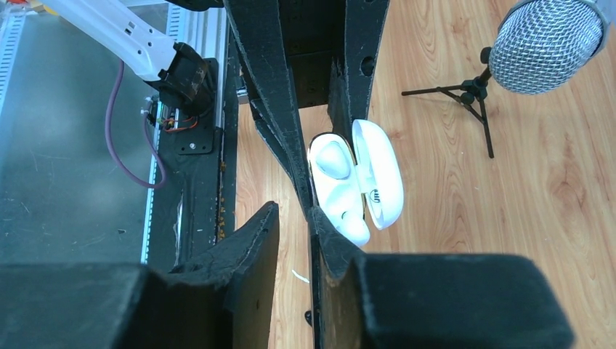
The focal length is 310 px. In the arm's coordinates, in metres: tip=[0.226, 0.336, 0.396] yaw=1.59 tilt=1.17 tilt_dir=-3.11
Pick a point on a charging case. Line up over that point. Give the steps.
Charging case: at (356, 181)
Going straight down, the gripper lands at: (312, 250)
Gap right in the picture ≈ 0.030 m
Gap up in the picture ≈ 0.013 m
Picture right, in the arm's axes = (cos(yaw), sin(yaw)) = (cos(1.59), sin(1.59)) = (-0.019, 1.000)
Picture up, in the arm's axes = (-sin(yaw), cos(yaw)) = (-1.000, -0.019)
Move = gap right × picture right + gap up × picture up = 0.030 × (-0.019, 1.000) + 0.013 × (-1.000, -0.019) = (-0.014, 0.030) m
Goal = tip + move = (0.226, 0.336) + (-0.014, 0.030) = (0.212, 0.366) m
Distance to move = √((-0.014)² + 0.030²) = 0.033 m
Already lined up (within 0.02 m)? 0.033 ≥ 0.02, so no
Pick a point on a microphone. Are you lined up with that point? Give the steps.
Microphone: at (553, 30)
Going straight down, the gripper lands at: (312, 250)
Gap right in the picture ≈ 0.128 m
Gap up in the picture ≈ 0.084 m
Picture right, in the arm's axes = (cos(yaw), sin(yaw)) = (cos(1.59), sin(1.59)) = (-0.019, 1.000)
Picture up, in the arm's axes = (-sin(yaw), cos(yaw)) = (-1.000, -0.019)
Move = gap right × picture right + gap up × picture up = 0.128 × (-0.019, 1.000) + 0.084 × (-1.000, -0.019) = (-0.086, 0.126) m
Goal = tip + move = (0.226, 0.336) + (-0.086, 0.126) = (0.140, 0.462) m
Distance to move = √((-0.086)² + 0.126²) = 0.153 m
Lined up (within 0.02 m)? 0.153 ≥ 0.02, so no
